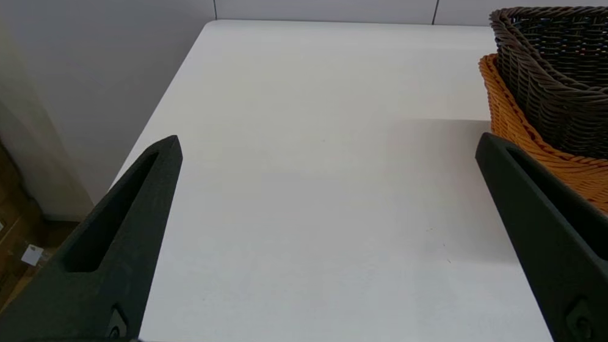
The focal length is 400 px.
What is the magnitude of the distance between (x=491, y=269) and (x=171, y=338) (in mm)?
263

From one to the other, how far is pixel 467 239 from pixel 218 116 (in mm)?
320

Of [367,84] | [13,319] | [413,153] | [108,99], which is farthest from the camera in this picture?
[108,99]

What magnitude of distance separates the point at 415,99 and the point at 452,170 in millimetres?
142

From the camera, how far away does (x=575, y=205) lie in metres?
0.088

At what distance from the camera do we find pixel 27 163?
3.328 feet

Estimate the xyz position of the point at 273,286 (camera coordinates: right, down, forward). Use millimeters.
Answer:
(-25, 93, 321)

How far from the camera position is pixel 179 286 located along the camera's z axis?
31.9 cm

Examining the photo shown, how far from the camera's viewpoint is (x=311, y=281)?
1.065 feet

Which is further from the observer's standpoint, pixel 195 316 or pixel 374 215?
pixel 374 215

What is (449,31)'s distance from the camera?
0.710m

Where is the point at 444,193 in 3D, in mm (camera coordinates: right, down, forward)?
(144, 23, 403)

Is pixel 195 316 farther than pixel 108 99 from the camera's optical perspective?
No

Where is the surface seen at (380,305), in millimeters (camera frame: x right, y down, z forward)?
(60, 105, 310)

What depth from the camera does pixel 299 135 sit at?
0.469 metres

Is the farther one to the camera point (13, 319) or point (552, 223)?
point (552, 223)

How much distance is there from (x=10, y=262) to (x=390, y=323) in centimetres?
117.9

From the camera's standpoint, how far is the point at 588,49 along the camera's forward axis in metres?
0.445

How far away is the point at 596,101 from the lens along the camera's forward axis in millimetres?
300

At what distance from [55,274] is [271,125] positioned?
0.418 m

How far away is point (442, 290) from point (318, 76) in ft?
1.183

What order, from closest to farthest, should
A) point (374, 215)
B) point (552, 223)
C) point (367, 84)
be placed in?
point (552, 223) → point (374, 215) → point (367, 84)

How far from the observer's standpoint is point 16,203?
107.2 centimetres
